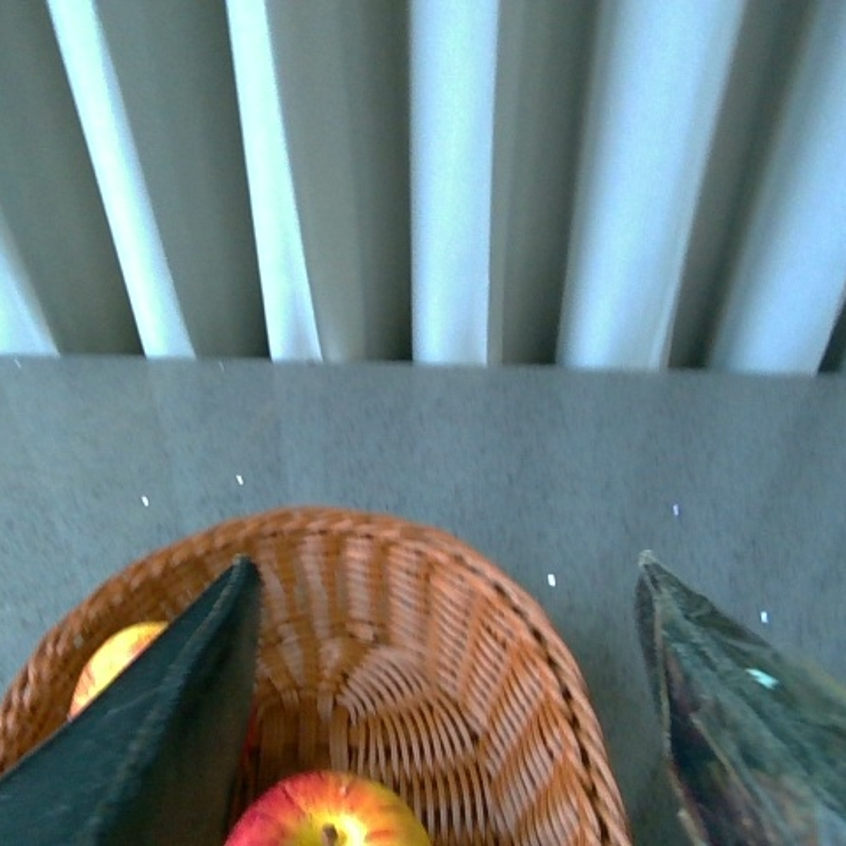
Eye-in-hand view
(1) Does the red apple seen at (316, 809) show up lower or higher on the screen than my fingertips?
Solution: Lower.
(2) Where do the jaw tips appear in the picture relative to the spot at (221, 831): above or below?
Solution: Above.
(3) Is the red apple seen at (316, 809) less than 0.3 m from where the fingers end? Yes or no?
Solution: Yes.
